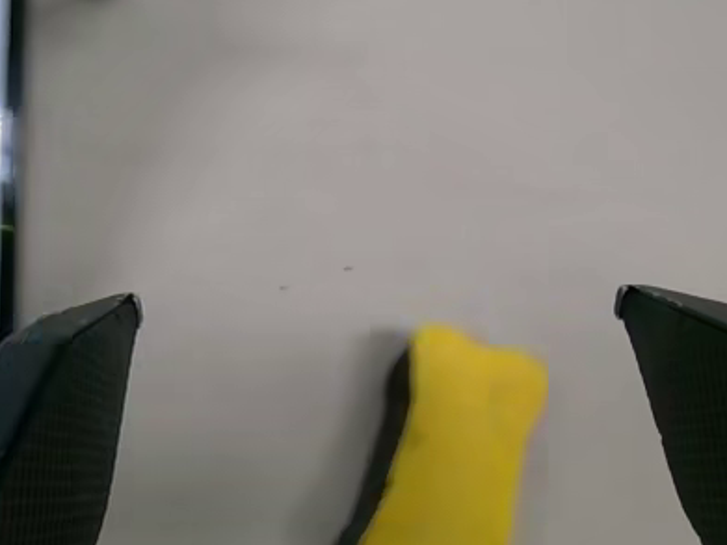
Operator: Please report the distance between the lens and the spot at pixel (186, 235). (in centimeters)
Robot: 23
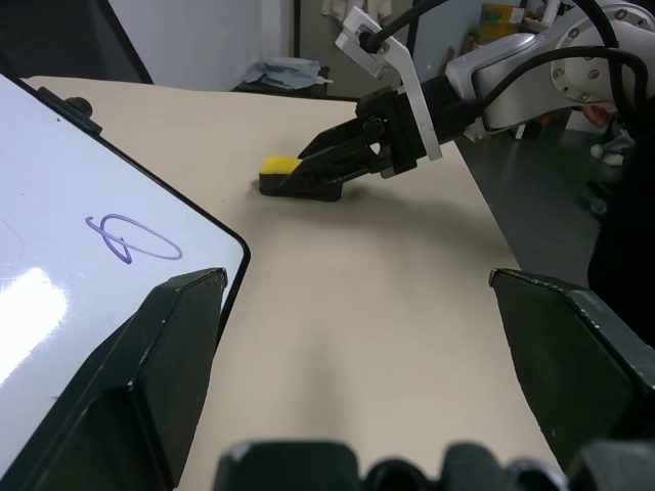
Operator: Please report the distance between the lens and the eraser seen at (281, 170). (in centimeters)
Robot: 33
